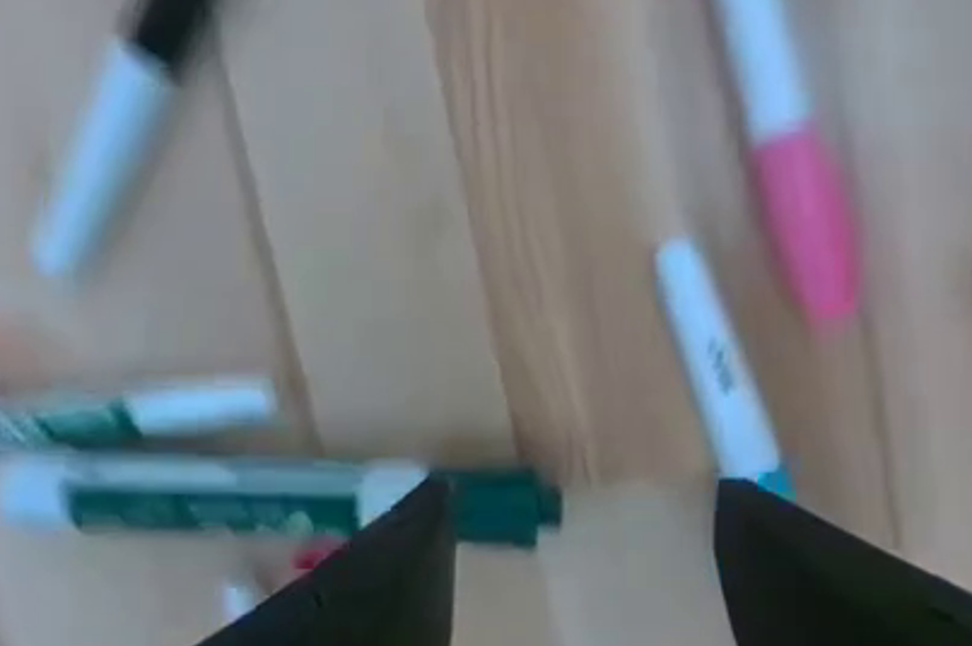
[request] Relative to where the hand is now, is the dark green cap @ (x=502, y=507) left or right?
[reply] left
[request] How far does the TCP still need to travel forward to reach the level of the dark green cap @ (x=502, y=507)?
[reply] approx. 0.04 m
